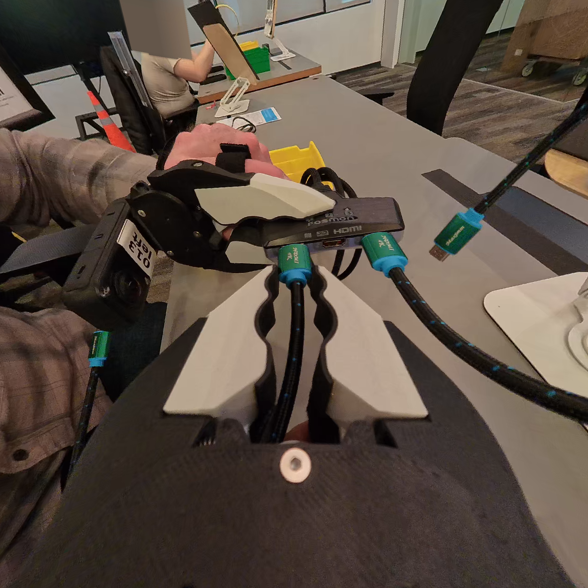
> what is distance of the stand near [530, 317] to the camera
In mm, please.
Estimated at 313 mm.
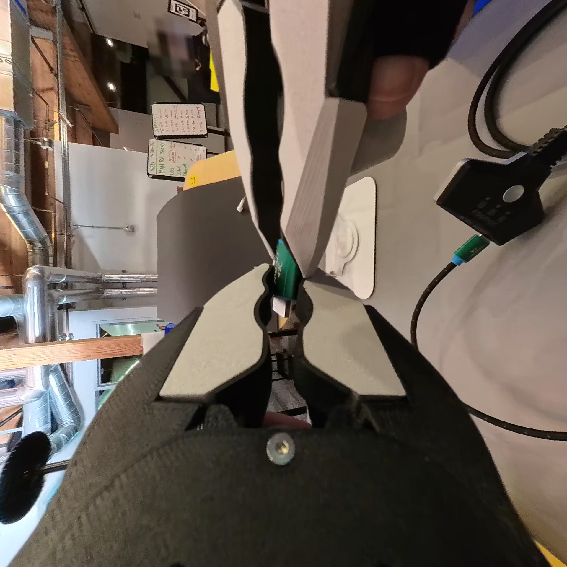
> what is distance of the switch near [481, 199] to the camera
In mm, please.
Estimated at 203 mm.
